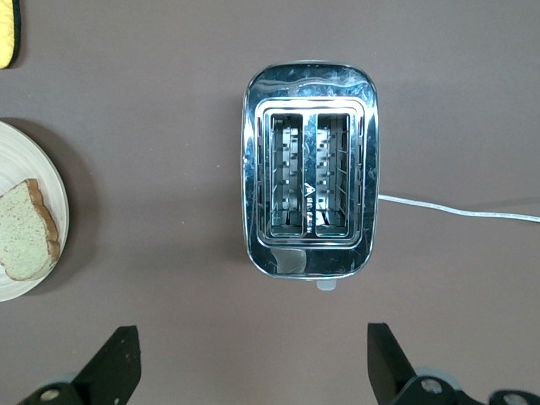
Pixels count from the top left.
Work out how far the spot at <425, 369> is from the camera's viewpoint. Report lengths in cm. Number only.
65.3
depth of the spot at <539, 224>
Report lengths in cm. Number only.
60.1
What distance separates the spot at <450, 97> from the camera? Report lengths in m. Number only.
0.579
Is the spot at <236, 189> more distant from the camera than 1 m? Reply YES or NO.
NO
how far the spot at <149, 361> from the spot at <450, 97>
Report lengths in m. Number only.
0.666
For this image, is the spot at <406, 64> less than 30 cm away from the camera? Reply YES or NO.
NO
